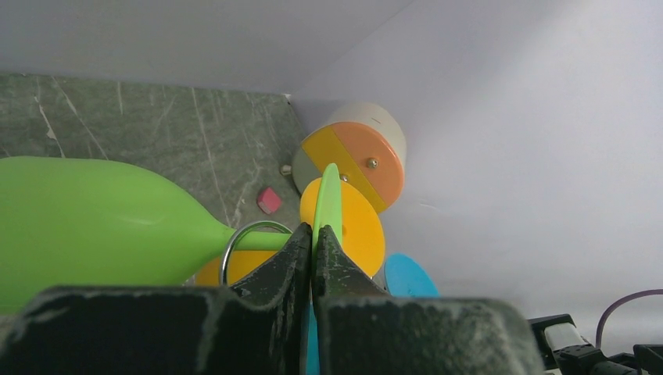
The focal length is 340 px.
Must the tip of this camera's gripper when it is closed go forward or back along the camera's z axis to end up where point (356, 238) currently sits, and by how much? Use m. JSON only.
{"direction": "forward", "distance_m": 0.083}

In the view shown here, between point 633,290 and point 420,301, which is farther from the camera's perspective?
point 633,290

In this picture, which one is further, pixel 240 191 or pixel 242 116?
pixel 242 116

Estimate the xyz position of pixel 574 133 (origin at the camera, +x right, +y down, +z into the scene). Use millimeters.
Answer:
(533, -122, 730)

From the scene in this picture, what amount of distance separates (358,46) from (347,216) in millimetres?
764

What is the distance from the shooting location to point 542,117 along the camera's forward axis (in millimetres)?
748

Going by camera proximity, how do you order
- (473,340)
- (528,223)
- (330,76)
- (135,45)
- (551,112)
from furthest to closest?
(330,76) > (528,223) > (551,112) > (135,45) > (473,340)

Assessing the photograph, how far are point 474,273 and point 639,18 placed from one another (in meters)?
0.64

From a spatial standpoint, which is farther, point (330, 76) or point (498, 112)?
point (330, 76)

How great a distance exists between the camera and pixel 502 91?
77.0 cm

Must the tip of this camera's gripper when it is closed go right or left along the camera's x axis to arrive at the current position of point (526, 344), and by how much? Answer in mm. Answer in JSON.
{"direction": "right", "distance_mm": 25}

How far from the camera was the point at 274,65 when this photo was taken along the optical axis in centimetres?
77.0

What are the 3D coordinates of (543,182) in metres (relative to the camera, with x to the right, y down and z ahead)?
(0.492, -0.017, 0.772)

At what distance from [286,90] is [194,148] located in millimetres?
407

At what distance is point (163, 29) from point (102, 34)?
0.262 feet

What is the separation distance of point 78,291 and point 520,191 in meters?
0.90

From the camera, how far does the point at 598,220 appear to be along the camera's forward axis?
744mm

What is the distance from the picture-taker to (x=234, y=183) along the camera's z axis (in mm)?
649

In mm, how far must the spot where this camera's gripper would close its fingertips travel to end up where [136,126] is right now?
502

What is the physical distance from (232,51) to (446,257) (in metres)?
0.72

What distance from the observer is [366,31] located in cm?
83.6

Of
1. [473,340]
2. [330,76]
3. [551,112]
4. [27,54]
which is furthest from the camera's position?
[330,76]

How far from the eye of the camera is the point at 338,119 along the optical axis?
0.70 m

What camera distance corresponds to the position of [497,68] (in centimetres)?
76.4

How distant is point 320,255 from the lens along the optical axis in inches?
4.09

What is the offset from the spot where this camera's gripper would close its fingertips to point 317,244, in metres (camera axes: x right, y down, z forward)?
(0.001, 0.001, -0.032)

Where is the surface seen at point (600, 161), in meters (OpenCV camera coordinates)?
(0.583, -0.061, 0.721)
